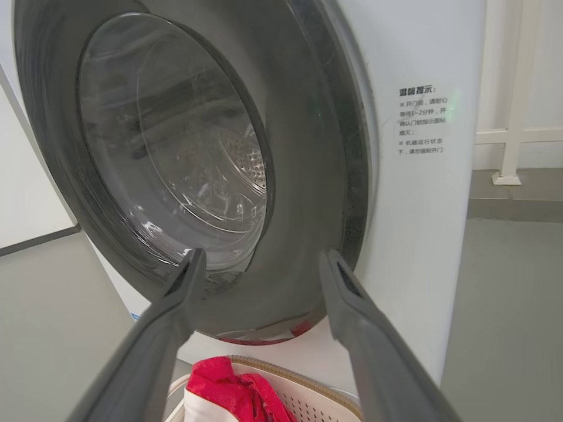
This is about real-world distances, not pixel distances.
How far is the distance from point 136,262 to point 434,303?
0.39 metres

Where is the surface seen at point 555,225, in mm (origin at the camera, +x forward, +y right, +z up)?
(875, 781, -42)

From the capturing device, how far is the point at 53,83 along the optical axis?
31.6 centimetres

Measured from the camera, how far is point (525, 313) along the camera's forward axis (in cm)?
61.7

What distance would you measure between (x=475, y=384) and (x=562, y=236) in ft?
1.92

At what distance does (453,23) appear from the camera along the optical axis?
0.608ft

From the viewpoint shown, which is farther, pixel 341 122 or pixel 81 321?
pixel 81 321

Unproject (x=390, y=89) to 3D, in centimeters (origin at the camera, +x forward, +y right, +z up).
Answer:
(21.4, 7.4, 8.3)

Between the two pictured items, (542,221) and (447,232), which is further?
(542,221)

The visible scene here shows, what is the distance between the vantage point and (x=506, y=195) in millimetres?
941

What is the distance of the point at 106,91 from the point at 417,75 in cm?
32.6

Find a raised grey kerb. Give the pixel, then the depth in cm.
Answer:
(546, 202), 88.2 cm

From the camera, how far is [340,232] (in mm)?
240

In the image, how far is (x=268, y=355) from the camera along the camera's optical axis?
16.79 inches

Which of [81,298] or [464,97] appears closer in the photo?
[464,97]

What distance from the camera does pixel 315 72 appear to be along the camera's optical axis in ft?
0.65

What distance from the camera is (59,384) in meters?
0.60

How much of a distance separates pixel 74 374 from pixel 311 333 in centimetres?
65.7
